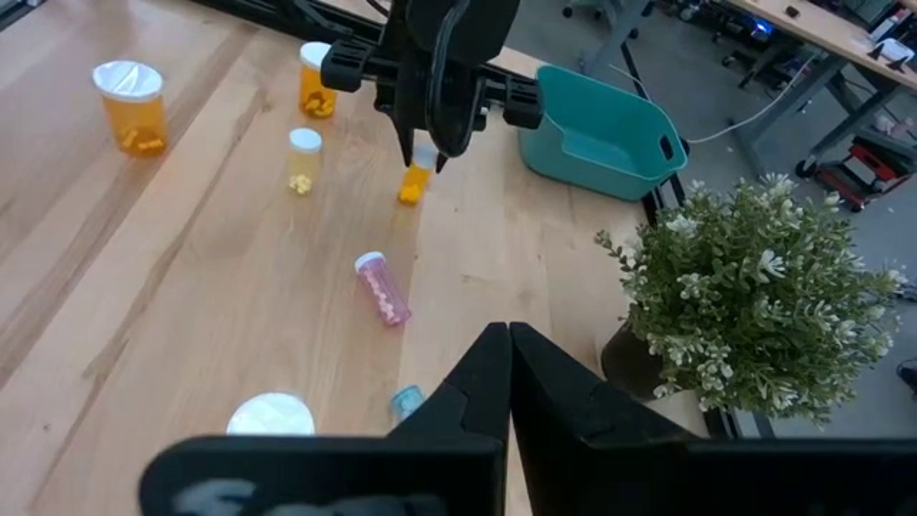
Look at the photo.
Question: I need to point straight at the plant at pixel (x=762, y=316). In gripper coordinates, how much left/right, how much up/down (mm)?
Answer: right 172 millimetres / down 73 millimetres

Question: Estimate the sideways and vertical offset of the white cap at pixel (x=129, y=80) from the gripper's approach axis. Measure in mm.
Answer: left 273 millimetres / up 61 millimetres

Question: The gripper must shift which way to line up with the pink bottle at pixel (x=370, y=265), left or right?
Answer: left

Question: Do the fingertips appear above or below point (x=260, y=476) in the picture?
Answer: above

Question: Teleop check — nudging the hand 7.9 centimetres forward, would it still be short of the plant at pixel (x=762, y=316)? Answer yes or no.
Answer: yes

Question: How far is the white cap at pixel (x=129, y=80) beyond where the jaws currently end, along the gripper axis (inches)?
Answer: 11.6 inches

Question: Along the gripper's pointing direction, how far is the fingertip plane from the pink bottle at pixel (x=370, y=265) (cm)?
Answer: 26.9 centimetres

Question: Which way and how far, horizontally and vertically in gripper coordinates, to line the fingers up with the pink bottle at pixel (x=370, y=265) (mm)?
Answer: left 87 millimetres / down 85 millimetres

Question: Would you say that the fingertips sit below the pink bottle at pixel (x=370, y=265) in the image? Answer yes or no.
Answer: yes

